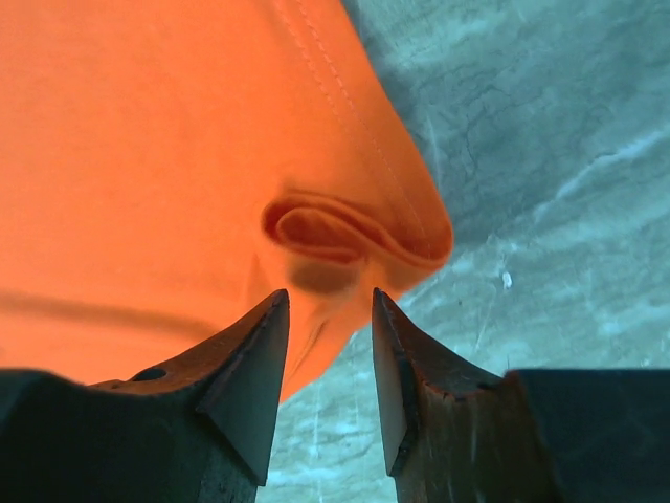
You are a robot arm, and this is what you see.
(1) For this image, determine the depth of point (86, 100). Answer in a sentence.
Solution: Judging by eye, point (86, 100) is 14.6 cm from the camera.
(2) For this image, determine the depth of point (240, 305). Answer in a sentence.
Solution: Judging by eye, point (240, 305) is 18.8 cm from the camera.
(3) For this image, determine the depth of point (81, 369). Answer in a sentence.
Solution: Judging by eye, point (81, 369) is 22.1 cm from the camera.
(4) For this image, determine the depth of point (358, 465). Answer in a sentence.
Solution: Judging by eye, point (358, 465) is 24.1 cm from the camera.
(5) For this image, determine the depth of point (364, 380). Answer in a sentence.
Solution: Judging by eye, point (364, 380) is 20.4 cm from the camera.
(6) For this image, determine the depth of point (581, 302). Answer in a sentence.
Solution: Judging by eye, point (581, 302) is 16.9 cm from the camera.
(7) Is point (185, 89) less than 20 cm from the camera?
Solution: Yes.
(8) Point (86, 100) to point (81, 369), how far? Answer in a sentence.
Solution: The 3D distance between point (86, 100) and point (81, 369) comes to 14.9 cm.
